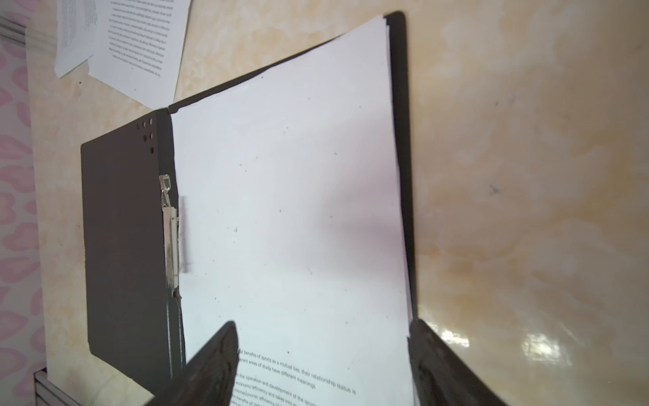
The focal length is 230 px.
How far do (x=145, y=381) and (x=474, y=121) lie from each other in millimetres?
420

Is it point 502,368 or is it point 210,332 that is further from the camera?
point 210,332

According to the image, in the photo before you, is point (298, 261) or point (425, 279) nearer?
point (425, 279)

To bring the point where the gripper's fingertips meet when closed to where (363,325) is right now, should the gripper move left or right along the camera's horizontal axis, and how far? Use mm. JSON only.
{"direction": "right", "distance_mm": 27}

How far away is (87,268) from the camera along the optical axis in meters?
0.356

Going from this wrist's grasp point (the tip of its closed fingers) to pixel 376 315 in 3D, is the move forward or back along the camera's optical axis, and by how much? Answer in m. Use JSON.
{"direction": "forward", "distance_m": 0.047}

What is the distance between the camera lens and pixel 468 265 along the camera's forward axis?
0.119 metres

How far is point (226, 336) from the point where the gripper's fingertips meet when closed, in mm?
36

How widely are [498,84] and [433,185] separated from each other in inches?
2.13

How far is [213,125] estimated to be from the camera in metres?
0.206

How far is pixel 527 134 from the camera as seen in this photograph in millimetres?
107

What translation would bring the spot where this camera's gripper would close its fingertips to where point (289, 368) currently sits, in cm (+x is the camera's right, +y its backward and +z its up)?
(-2.4, -8.0, -6.8)

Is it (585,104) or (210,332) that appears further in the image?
(210,332)

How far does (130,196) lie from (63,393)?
17.74 inches

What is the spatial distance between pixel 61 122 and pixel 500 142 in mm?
632

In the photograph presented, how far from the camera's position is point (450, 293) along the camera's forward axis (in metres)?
0.122

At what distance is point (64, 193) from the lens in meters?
0.403

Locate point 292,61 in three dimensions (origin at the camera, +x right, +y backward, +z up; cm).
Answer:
(-2.1, -16.3, 9.6)

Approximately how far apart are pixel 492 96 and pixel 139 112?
1.151 ft

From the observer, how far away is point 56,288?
17.10 inches

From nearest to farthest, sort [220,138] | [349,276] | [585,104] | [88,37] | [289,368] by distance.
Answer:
[585,104]
[349,276]
[289,368]
[220,138]
[88,37]

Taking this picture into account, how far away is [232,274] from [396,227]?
0.483ft

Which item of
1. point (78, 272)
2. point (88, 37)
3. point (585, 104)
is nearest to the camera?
point (585, 104)

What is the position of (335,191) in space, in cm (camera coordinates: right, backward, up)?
(0.8, -15.2, 0.8)

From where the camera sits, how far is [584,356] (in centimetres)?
10.0

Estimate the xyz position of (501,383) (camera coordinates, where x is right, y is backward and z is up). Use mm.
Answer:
(90, -113, -84)

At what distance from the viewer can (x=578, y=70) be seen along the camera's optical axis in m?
0.099
